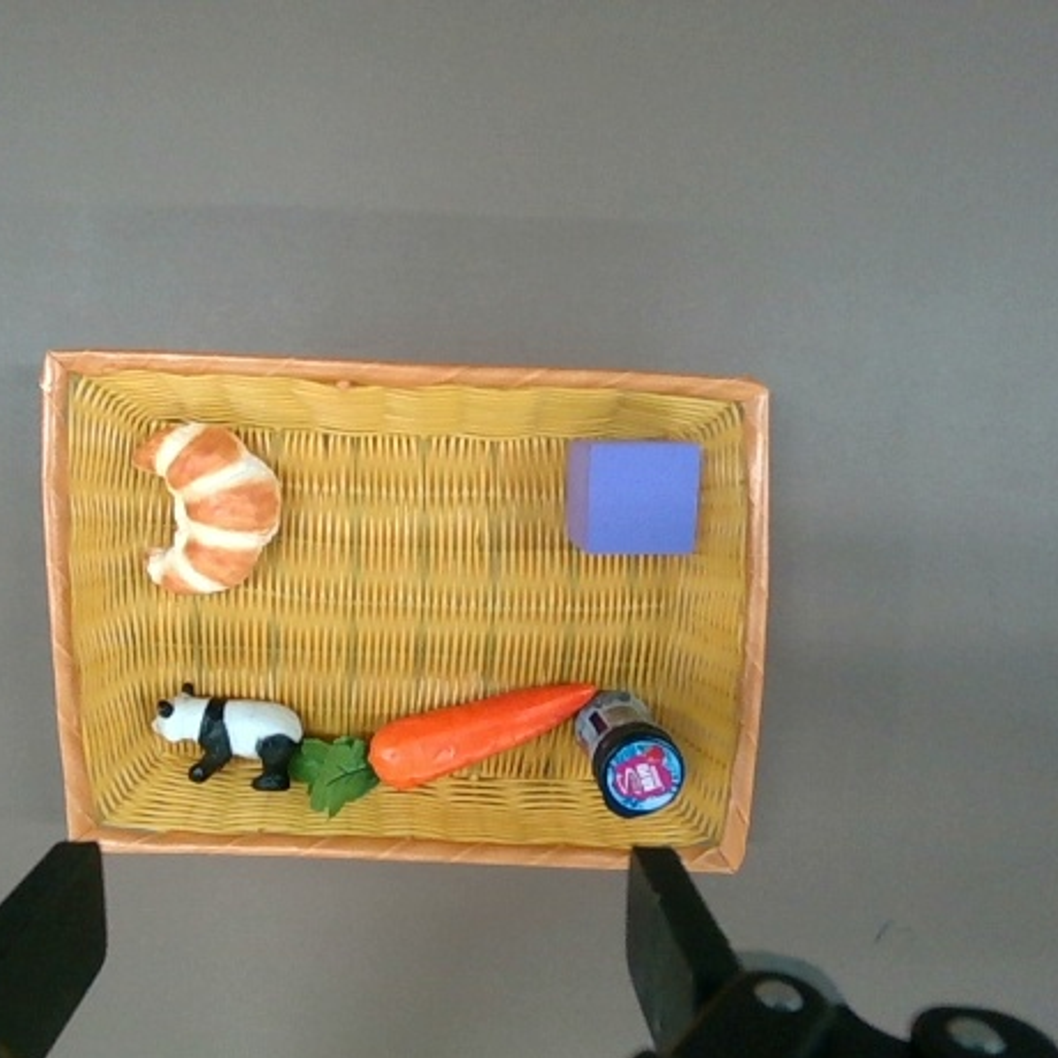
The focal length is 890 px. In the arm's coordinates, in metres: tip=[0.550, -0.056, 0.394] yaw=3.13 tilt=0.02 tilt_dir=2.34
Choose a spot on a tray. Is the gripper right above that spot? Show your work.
Tray: pixel (422, 580)
Spot straight below the gripper: (396, 597)
Gap right in the picture ≈ 0.016 m
Gap up in the picture ≈ 0.010 m
Picture right, in the arm's axes = (cos(yaw), sin(yaw)) = (cos(3.13), sin(3.13)) = (-1.000, 0.012)
Picture up, in the arm's axes = (-sin(yaw), cos(yaw)) = (-0.012, -1.000)
Move = gap right * picture right + gap up * picture up = 0.016 * (-1.000, 0.012) + 0.010 * (-0.012, -1.000) = (-0.016, -0.010) m
Target = tip + move = (0.550, -0.056) + (-0.016, -0.010) = (0.534, -0.066) m
Distance to move = sqrt((-0.016)^2 + (-0.010)^2) = 0.019 m
Lined up (within 0.02 m)? 0.019 < 0.02, so yes
